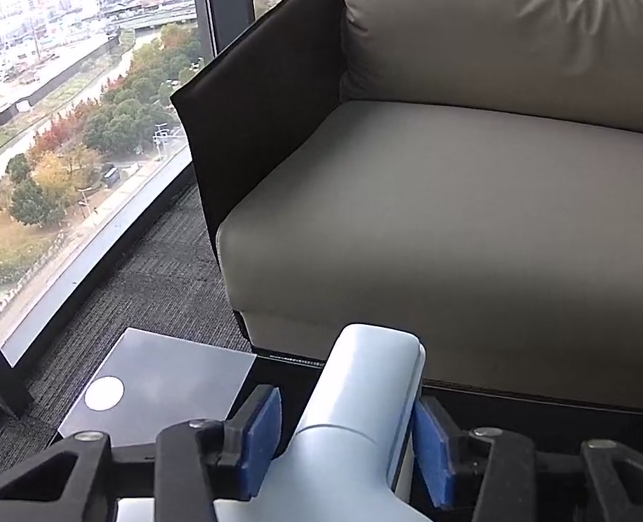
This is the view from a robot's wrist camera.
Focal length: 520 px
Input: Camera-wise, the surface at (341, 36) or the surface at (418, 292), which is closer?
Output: the surface at (418, 292)
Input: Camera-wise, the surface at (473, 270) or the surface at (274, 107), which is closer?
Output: the surface at (473, 270)
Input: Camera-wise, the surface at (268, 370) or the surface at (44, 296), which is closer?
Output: the surface at (268, 370)
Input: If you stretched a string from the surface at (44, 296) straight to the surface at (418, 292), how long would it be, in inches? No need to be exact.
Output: 43 inches
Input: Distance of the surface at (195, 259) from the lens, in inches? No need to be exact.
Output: 58 inches
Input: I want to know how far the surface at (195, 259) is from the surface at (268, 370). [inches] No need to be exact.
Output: 41 inches
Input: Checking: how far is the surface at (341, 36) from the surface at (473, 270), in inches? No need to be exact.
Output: 29 inches
